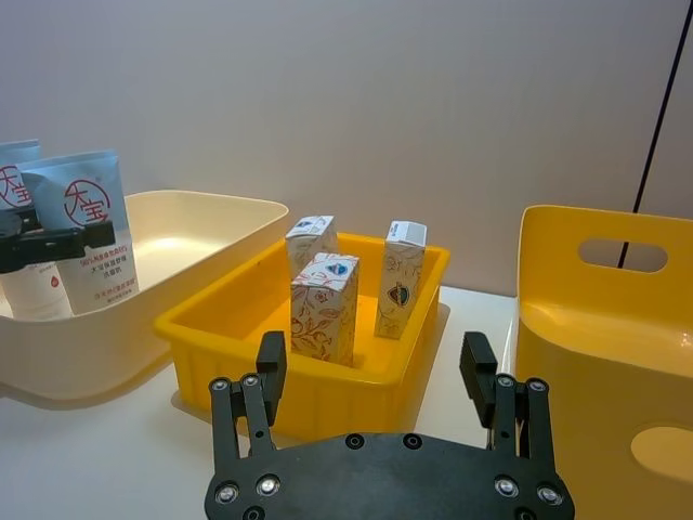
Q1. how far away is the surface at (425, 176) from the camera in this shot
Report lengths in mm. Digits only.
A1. 497

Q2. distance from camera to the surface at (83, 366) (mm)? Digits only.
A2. 308

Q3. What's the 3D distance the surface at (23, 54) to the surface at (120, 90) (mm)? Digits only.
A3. 192

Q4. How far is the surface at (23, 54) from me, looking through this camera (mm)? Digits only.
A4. 650

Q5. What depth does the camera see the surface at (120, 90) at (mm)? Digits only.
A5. 608

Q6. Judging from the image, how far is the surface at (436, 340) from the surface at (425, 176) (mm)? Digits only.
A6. 194

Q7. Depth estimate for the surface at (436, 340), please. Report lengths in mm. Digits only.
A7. 420

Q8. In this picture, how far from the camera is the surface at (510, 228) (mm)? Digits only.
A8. 483

